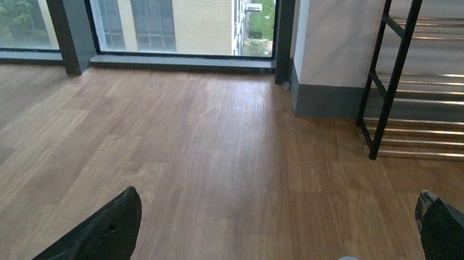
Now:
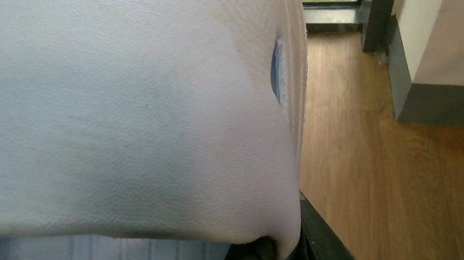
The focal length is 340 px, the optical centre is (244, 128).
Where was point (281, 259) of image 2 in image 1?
on the gripper
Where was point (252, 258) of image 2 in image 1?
on the gripper
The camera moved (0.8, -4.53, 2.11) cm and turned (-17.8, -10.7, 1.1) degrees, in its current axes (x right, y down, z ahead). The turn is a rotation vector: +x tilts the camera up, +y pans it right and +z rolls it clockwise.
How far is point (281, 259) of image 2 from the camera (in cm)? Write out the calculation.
In image 1: it moves with the camera, so can't triangulate
Estimated depth ≈ 7.2 cm
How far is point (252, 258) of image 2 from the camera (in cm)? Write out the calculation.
In image 1: it moves with the camera, so can't triangulate
Estimated depth ≈ 6.9 cm
